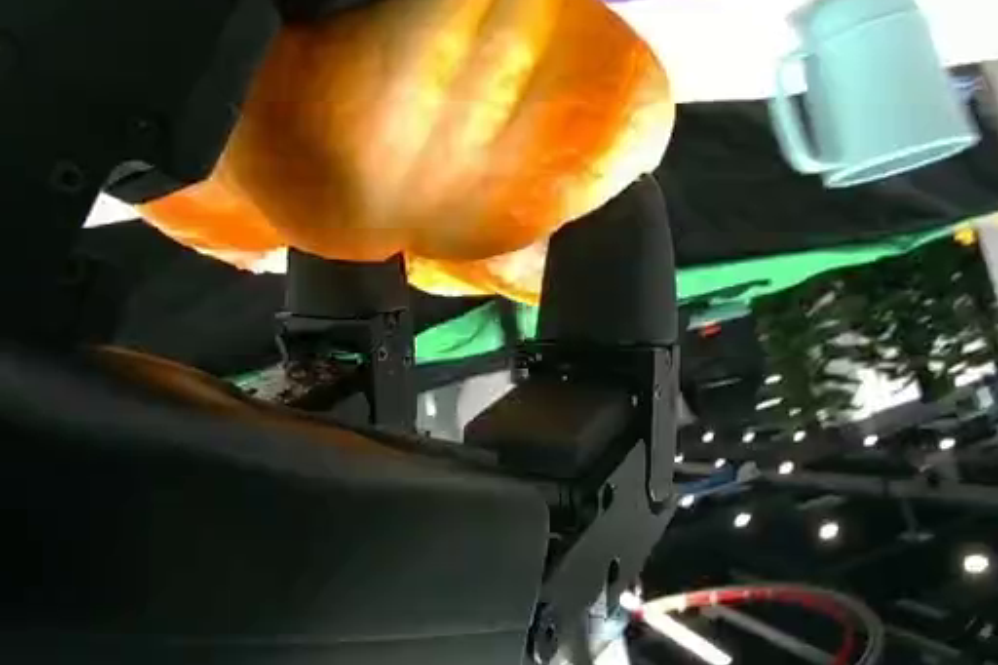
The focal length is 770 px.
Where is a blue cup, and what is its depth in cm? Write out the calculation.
Location: (889, 116)
Opposite edges: (815, 0), (895, 174)
Size in the image = sqrt((895 - 815)^2 + (174 - 0)^2) = 192 px
Physical size: about 10.5 cm
Distance = focal length * physical size / size in the image = 770 * 10.5 / 192 = 42.1 cm
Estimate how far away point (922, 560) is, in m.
4.32
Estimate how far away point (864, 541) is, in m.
4.53
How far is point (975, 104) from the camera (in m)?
1.03
